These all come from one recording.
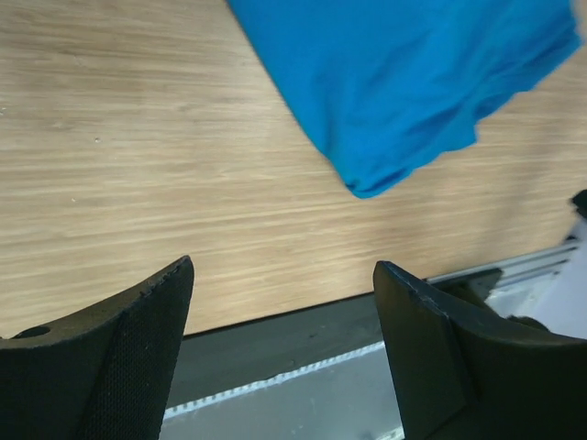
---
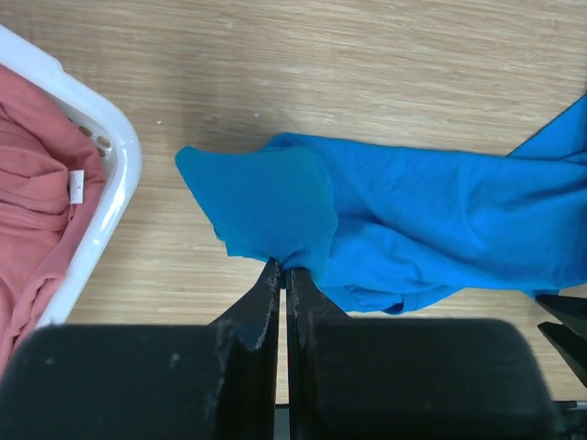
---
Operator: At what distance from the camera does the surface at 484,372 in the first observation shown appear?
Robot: The surface at 484,372 in the first observation shown sits 0.07 meters from the camera.
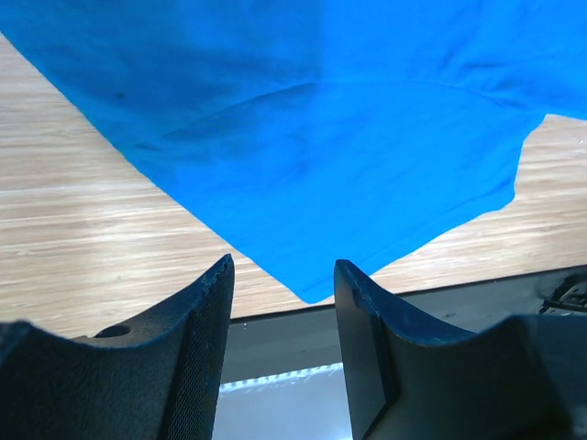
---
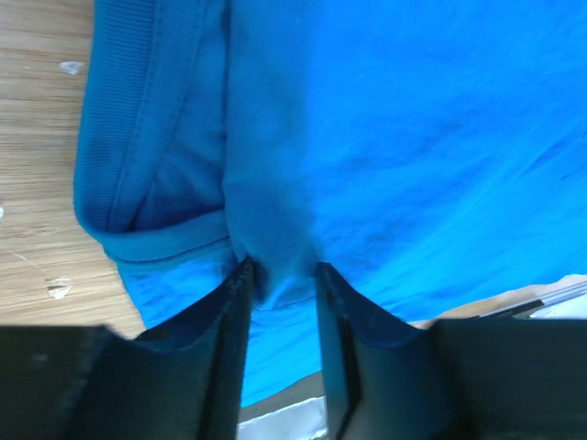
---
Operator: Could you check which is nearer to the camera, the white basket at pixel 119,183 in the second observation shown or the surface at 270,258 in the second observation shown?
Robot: Comparing the white basket at pixel 119,183 in the second observation shown with the surface at 270,258 in the second observation shown, the nearer to the camera is the surface at 270,258 in the second observation shown.
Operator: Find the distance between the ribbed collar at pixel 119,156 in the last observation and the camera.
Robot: The depth of the ribbed collar at pixel 119,156 in the last observation is 0.10 meters.
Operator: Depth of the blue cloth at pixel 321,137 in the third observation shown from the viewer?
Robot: The camera sees the blue cloth at pixel 321,137 in the third observation shown at a depth of 0.17 meters.
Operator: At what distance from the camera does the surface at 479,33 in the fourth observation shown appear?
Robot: The surface at 479,33 in the fourth observation shown lies at roughly 0.12 meters from the camera.
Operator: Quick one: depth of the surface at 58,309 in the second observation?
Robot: The distance between the lens and the surface at 58,309 in the second observation is 0.23 meters.
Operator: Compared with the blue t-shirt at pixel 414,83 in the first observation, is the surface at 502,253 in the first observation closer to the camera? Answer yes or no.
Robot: no
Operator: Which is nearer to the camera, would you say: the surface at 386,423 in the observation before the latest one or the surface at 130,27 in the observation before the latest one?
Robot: Of the surface at 386,423 in the observation before the latest one and the surface at 130,27 in the observation before the latest one, the shallower in depth is the surface at 386,423 in the observation before the latest one.
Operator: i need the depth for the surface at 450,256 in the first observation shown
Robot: The distance from the camera to the surface at 450,256 in the first observation shown is 0.46 meters.
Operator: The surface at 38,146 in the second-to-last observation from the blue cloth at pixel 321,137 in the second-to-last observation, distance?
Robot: The estimated distance from the blue cloth at pixel 321,137 in the second-to-last observation to the surface at 38,146 in the second-to-last observation is 0.12 meters.
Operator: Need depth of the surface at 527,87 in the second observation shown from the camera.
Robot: Along the camera's viewing axis, the surface at 527,87 in the second observation shown is 0.33 meters out.
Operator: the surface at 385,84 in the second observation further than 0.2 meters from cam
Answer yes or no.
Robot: yes
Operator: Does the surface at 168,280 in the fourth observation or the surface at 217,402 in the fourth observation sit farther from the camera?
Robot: Of the surface at 168,280 in the fourth observation and the surface at 217,402 in the fourth observation, the more distant from the viewpoint is the surface at 168,280 in the fourth observation.
